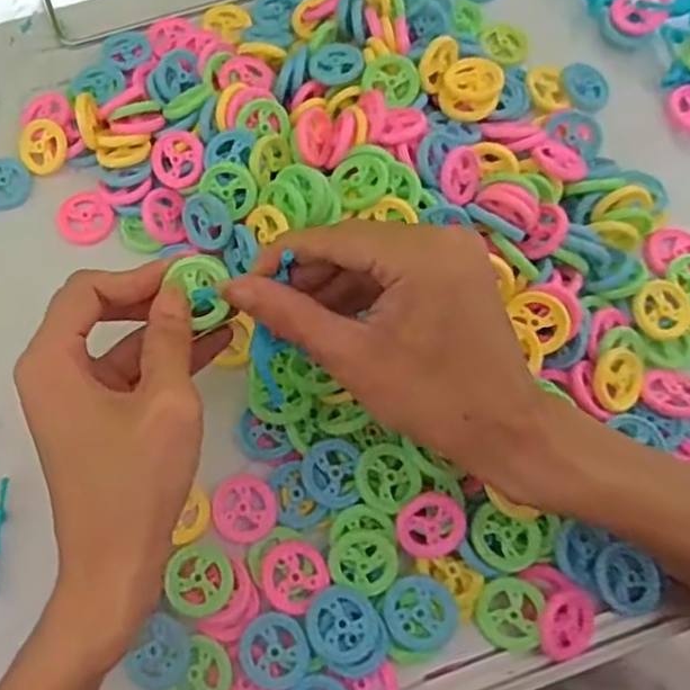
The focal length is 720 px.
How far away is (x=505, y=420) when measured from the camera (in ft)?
0.928

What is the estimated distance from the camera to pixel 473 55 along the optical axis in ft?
1.334

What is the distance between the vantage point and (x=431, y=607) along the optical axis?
1.094 feet

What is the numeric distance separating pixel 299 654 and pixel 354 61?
292 millimetres

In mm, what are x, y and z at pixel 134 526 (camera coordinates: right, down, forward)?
(-72, 60, 241)

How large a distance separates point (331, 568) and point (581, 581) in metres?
0.109

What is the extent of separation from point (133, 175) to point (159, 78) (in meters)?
0.059

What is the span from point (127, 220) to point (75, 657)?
0.702ft

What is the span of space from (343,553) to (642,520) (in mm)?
117

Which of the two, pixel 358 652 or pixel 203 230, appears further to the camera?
pixel 203 230

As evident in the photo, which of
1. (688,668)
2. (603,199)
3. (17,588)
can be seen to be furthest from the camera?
(688,668)

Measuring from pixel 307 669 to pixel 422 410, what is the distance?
0.128 metres

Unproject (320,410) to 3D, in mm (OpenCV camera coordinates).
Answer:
(-14, 30, 353)

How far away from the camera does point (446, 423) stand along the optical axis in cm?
28.0

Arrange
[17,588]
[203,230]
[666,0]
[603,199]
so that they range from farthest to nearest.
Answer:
[666,0] → [603,199] → [203,230] → [17,588]

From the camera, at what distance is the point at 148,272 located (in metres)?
0.278

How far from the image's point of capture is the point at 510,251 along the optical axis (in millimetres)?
365

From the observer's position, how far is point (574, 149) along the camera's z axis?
406mm

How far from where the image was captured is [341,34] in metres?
0.406

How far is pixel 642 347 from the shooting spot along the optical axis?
39.1cm

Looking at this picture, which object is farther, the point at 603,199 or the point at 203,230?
the point at 603,199

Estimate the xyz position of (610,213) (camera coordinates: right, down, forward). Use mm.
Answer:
(130, -69, 396)

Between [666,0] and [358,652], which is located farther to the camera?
[666,0]
